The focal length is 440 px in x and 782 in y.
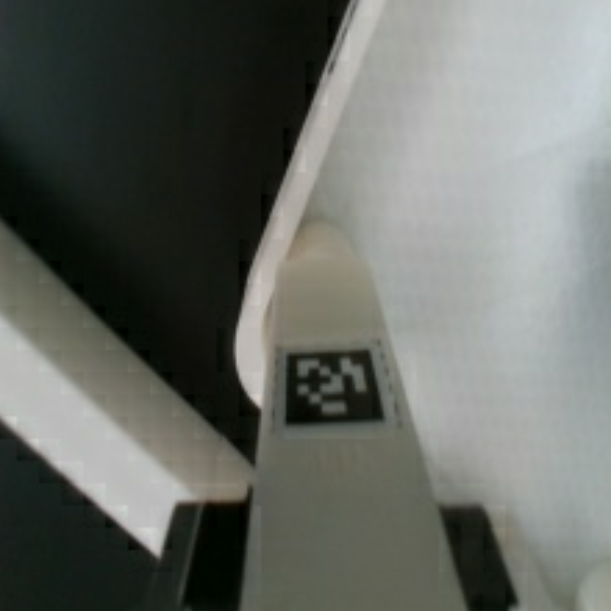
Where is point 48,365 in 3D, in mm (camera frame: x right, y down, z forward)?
(-88, 11, 152)

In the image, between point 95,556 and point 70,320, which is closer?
point 70,320

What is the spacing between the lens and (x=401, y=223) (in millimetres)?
171

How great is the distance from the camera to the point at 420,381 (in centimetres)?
18.4

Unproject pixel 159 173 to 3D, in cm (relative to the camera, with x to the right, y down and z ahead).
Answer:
(-5.5, -2.8, 16.7)

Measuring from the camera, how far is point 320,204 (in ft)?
0.553

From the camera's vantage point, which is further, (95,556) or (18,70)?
(95,556)

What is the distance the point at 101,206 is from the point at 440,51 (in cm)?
13.1

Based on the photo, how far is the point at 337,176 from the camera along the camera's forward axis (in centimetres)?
16.7

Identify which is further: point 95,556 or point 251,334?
point 95,556

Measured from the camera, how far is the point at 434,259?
0.174 metres

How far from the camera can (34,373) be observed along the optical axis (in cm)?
15.2

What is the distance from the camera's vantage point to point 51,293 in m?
0.168

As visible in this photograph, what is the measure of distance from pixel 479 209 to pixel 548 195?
27 mm

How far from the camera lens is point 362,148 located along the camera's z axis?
16.5 cm

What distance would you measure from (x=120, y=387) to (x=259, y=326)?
0.199ft

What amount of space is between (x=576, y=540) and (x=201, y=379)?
175mm
